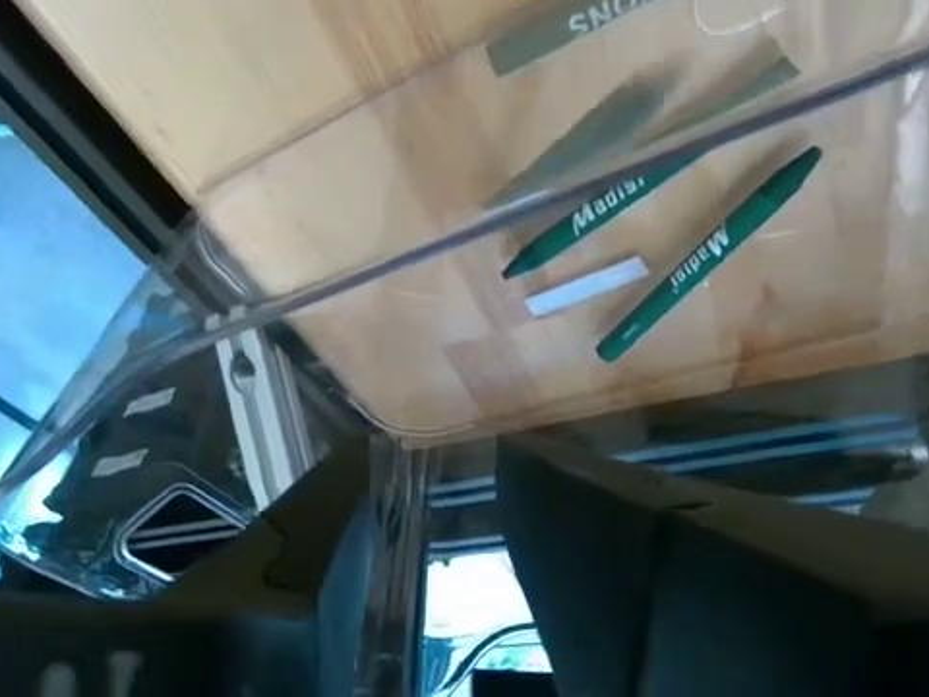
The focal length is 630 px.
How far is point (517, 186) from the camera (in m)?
0.174
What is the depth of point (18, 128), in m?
0.177
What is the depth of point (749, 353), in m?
0.215
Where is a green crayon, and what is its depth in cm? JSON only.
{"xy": [744, 221], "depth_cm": 16.8}
